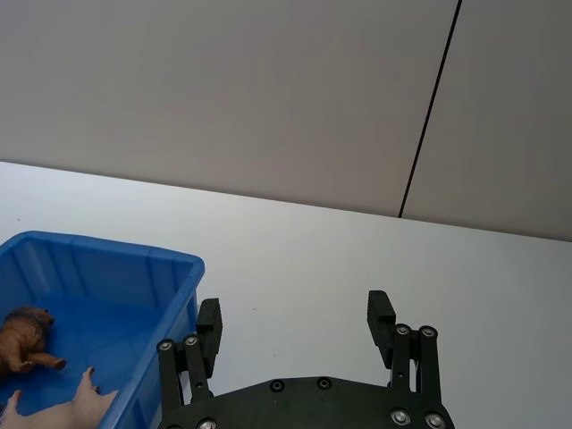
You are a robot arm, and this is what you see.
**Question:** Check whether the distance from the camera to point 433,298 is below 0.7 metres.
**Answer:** yes

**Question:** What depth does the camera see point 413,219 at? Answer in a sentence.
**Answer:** The distance from the camera to point 413,219 comes out to 0.521 metres.

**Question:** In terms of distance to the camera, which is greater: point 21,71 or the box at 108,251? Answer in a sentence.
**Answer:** Of point 21,71 and the box at 108,251, the one with the larger depth is point 21,71.

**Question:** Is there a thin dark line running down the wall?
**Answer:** Yes, there is

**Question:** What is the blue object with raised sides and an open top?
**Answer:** A plastic bin

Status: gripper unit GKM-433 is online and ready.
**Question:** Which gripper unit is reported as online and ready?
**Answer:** GKM-433

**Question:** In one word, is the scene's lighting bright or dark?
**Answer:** Bright

